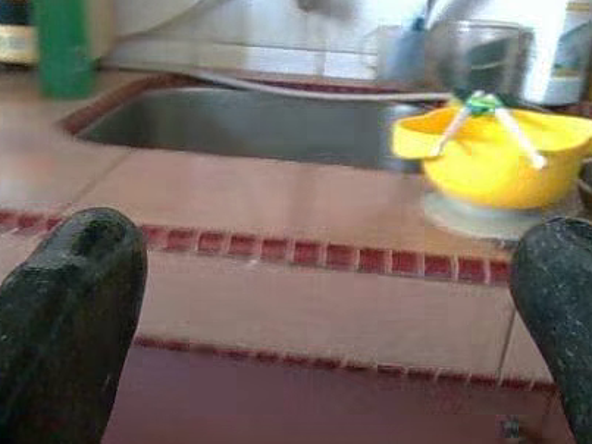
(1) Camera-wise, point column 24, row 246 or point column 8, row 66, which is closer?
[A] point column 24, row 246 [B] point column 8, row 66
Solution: A
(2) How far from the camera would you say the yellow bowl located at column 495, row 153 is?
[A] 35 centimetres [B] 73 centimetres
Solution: A
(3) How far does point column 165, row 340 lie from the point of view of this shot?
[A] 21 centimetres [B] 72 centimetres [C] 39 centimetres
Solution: C
